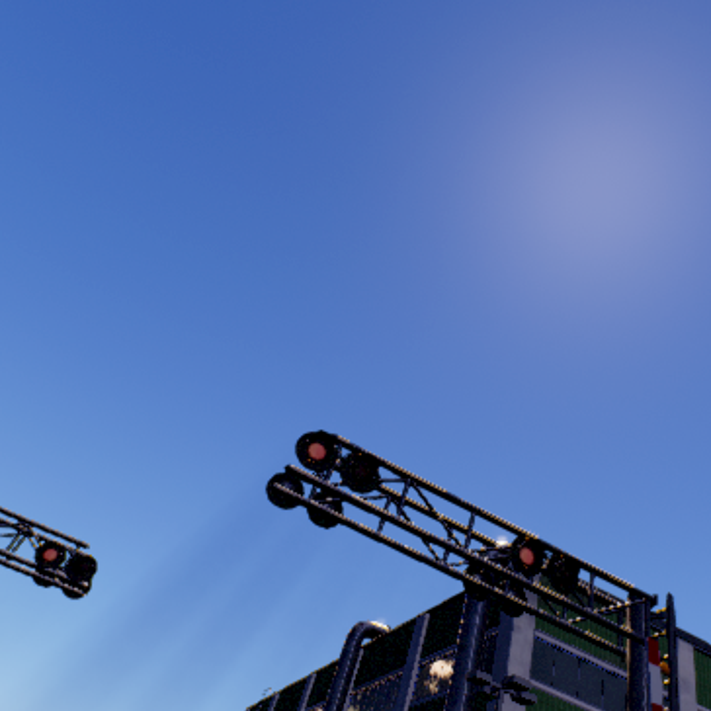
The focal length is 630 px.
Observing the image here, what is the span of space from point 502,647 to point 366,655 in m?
15.1

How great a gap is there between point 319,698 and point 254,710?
663 inches

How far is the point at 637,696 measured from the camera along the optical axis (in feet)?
34.5

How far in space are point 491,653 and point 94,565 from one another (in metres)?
14.6

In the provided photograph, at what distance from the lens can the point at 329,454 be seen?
402 inches

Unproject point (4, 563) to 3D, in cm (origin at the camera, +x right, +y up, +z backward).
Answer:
(-882, -556, -1706)

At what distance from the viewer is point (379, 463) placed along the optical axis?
35.9 ft

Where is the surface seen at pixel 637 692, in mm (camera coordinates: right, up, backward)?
(5203, -6291, -10565)

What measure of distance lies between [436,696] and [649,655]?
58.5 ft

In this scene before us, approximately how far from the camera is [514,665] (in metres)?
21.0

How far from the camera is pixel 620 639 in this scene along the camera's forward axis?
11652 mm

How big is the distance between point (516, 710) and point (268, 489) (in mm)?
14953

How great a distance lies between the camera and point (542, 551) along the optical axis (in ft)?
34.4

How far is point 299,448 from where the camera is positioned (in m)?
10.1

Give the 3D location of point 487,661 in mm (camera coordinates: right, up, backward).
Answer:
(5152, -11948, -22840)

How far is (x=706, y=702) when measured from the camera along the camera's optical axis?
2333 cm

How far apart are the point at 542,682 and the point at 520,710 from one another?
1547mm

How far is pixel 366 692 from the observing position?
1268 inches
